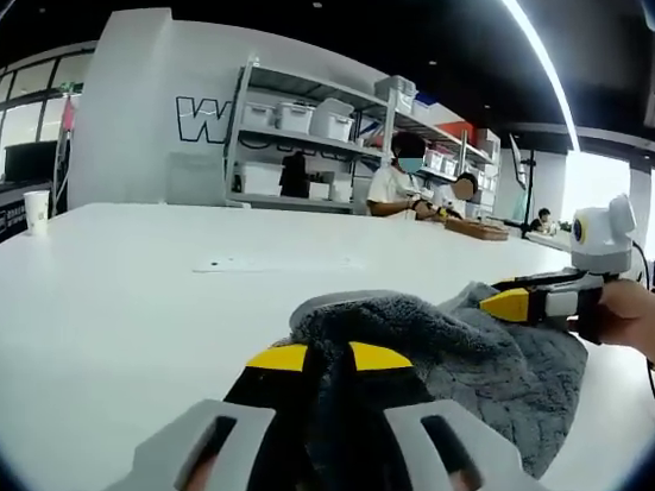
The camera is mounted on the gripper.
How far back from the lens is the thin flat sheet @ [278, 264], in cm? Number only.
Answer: 38.2
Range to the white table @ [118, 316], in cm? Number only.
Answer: 16.3
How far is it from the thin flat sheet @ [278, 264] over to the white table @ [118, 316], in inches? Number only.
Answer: 9.8
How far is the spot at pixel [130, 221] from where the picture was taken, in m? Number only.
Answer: 0.474
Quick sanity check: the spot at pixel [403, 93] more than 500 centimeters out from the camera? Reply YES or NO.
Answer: NO
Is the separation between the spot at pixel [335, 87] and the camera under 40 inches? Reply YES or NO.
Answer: NO
